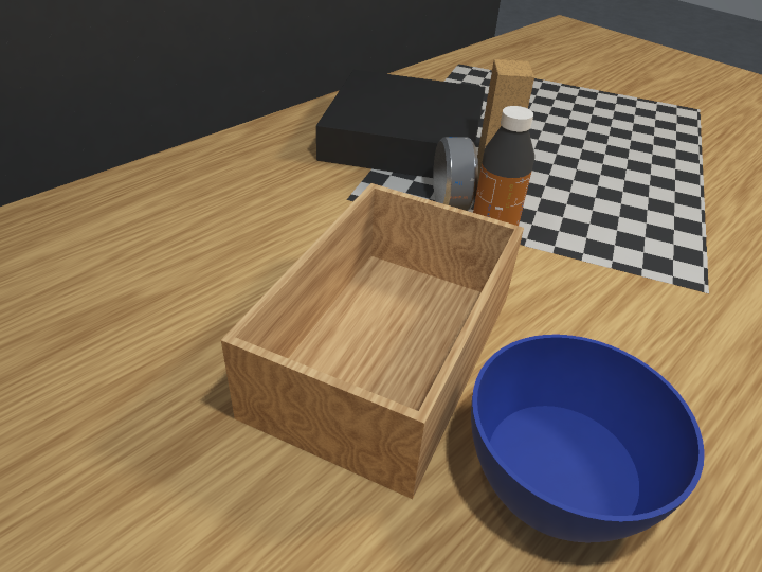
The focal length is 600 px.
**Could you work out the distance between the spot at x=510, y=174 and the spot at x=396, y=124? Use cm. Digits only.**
22

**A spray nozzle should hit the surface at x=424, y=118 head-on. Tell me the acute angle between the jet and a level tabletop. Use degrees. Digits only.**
90

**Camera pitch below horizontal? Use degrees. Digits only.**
41

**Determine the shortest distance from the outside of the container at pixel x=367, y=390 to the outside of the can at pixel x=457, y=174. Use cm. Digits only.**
9

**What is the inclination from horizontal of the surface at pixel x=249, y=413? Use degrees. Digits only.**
90

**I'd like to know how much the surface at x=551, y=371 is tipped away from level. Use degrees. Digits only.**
73

